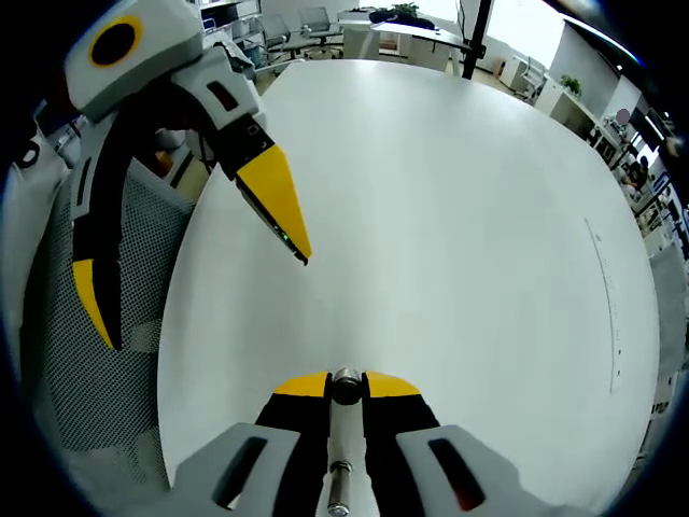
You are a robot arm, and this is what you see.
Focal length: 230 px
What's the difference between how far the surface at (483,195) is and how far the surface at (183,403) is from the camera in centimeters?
The gap is 8.5 centimetres.
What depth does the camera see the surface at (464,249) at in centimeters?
It's 18.9 centimetres away.
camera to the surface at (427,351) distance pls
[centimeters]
Depth: 15.6 centimetres.
